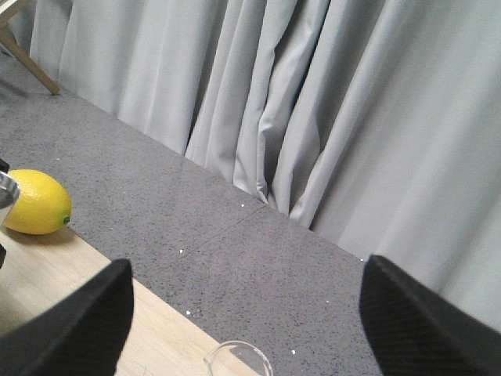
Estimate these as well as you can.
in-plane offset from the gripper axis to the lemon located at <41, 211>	left by 21.1 centimeters, then down by 9.6 centimeters
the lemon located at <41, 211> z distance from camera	38.9 centimeters
